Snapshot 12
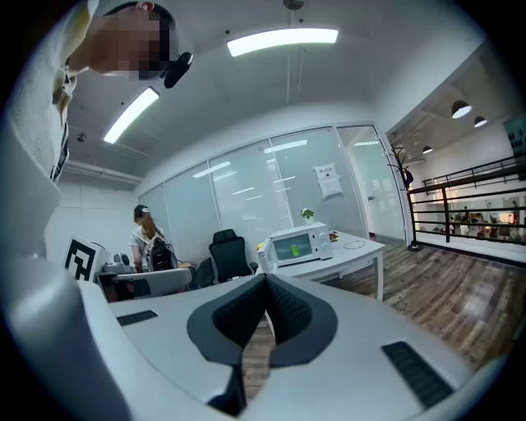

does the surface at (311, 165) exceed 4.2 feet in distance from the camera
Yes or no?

yes

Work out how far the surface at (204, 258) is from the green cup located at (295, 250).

About 5.8 feet.

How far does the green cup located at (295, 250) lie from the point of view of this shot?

Around 3.2 feet.

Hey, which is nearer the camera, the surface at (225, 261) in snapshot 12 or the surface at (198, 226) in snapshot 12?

The surface at (225, 261) in snapshot 12, I think.

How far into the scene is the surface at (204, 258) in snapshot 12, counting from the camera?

Around 6.7 feet.

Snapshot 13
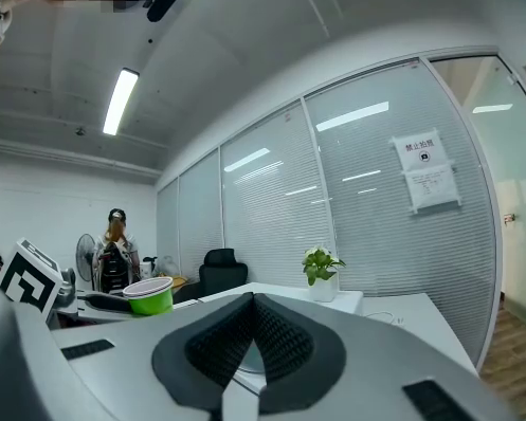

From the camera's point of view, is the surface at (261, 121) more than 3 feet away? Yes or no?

yes

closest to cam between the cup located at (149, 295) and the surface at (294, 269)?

Looks like the cup located at (149, 295).

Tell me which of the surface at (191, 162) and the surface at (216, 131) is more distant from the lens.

Farther: the surface at (191, 162)

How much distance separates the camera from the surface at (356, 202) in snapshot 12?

It's 5.5 feet away.

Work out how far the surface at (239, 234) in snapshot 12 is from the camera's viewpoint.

I'd estimate 6.4 feet.

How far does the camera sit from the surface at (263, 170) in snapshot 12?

Roughly 6.3 feet from the viewpoint.

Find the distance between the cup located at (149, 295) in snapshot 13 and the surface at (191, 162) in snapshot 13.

~8.5 feet

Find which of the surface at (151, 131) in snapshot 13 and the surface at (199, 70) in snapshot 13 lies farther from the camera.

The surface at (151, 131) in snapshot 13 is deeper.

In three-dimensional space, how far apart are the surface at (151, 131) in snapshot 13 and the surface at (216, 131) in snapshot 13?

roughly 7.2 feet

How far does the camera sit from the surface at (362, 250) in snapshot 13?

Maybe 3.2 feet.

